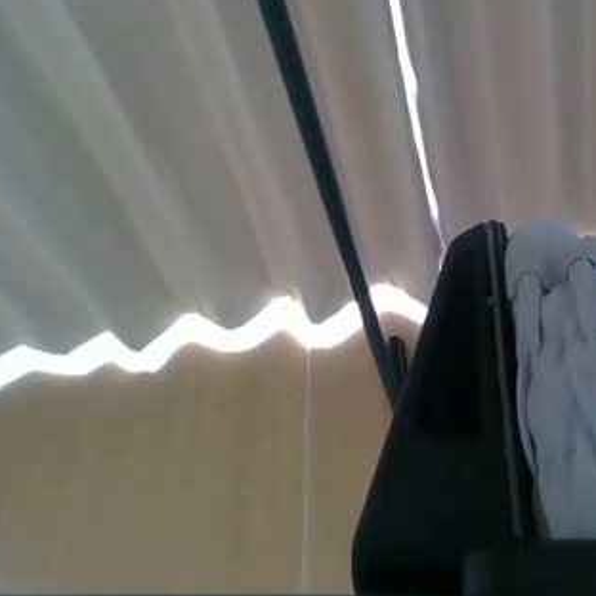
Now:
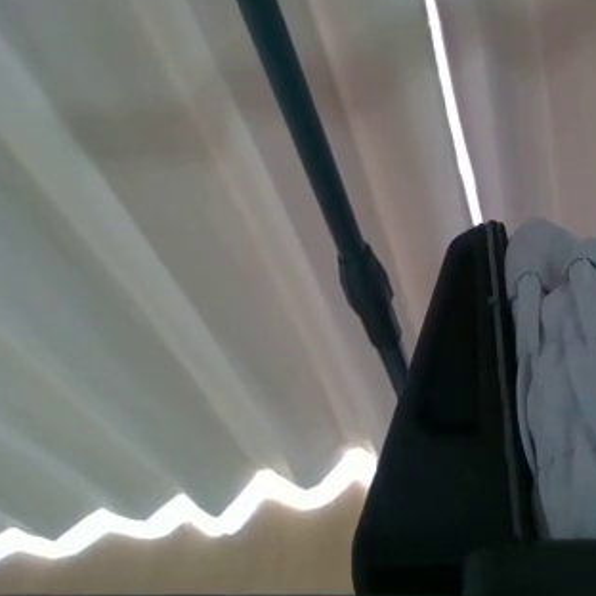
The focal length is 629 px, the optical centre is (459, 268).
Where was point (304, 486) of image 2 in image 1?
[227, 326]
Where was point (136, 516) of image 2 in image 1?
[57, 351]
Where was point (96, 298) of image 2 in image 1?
[4, 65]
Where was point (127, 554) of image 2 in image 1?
[46, 393]
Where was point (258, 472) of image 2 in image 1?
[184, 314]
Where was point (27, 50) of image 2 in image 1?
out of view
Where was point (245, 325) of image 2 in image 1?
[161, 113]
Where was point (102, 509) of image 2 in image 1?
[24, 344]
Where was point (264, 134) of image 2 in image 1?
out of view
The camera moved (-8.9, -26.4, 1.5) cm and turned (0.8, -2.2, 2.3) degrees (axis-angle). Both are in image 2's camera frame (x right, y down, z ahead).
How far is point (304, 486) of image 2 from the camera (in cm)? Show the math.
Match in image 1: (227, 326)
Lens distortion: small
Without the rotation = (227, 326) rotated by (-0.8, 2.2, -2.3) degrees = (256, 343)
Disparity in y = 343 − 486 = -143 px
Pixels from centre = 343 − 268 = 75 px
Depth = (focal length × move down − pixels from centre × move ahead) ÷ disparity = (629 × (-26.4) − 75 × 1.5) ÷ (-143) = (-16605.6 − 112.5) ÷ (-143) = -16718.1 ÷ (-143) = 116.9 cm
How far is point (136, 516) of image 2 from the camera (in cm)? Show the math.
Match in image 1: (57, 351)
Lens distortion: small
Without the rotation = (57, 351) rotated by (-0.8, 2.2, -2.3) degrees = (93, 373)
Disparity in y = 373 − 516 = -143 px
Pixels from centre = 373 − 268 = 105 px
Depth = (focal length × move down − pixels from centre × move ahead) ÷ disparity = (629 × (-26.4) − 105 × 1.5) ÷ (-143) = (-16605.6 − 157.5) ÷ (-143) = -16763.1 ÷ (-143) = 117.2 cm
